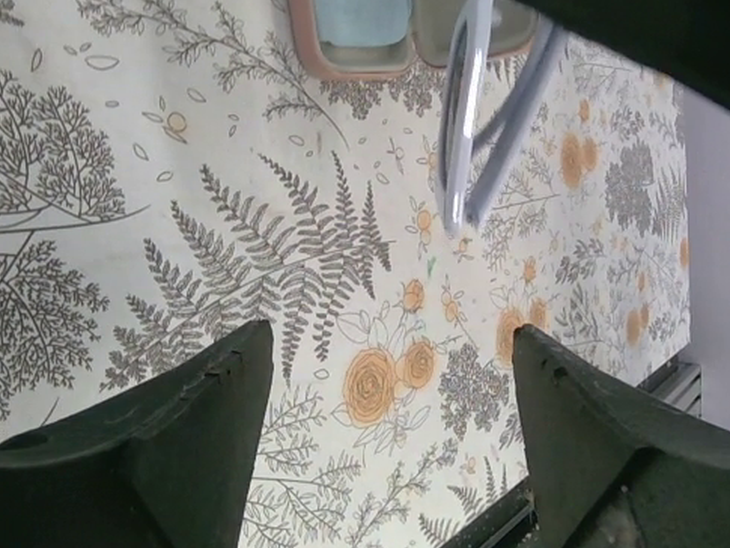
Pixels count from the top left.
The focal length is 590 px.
<question>Is the spot at pixel (x=319, y=461) at less than 10 centimetres from the camera? (Y/N)</question>
<answer>N</answer>
<question>Is the spot at pixel (x=222, y=121) at less than 10 centimetres from the camera? (Y/N)</question>
<answer>N</answer>
<question>Is the spot at pixel (x=390, y=256) at less than 25 centimetres from the camera? (Y/N)</question>
<answer>N</answer>
<question>Is the spot at pixel (x=663, y=322) at less than 30 centimetres from the camera? (Y/N)</question>
<answer>N</answer>
<question>Is the spot at pixel (x=229, y=447) at less than 8 centimetres from the camera? (Y/N)</question>
<answer>N</answer>
